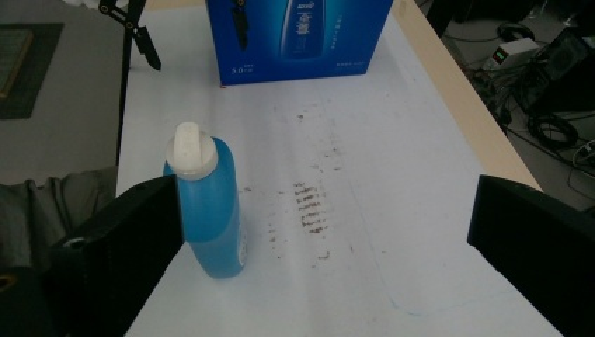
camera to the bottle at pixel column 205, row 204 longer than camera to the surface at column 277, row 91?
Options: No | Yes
No
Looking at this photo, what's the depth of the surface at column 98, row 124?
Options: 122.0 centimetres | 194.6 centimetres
122.0 centimetres
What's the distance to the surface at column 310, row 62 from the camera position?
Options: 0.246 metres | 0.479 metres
0.479 metres
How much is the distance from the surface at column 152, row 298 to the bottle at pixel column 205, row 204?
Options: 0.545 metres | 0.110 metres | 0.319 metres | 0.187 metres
0.187 metres
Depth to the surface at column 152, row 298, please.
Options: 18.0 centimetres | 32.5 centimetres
32.5 centimetres
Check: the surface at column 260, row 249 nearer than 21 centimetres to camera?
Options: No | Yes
No
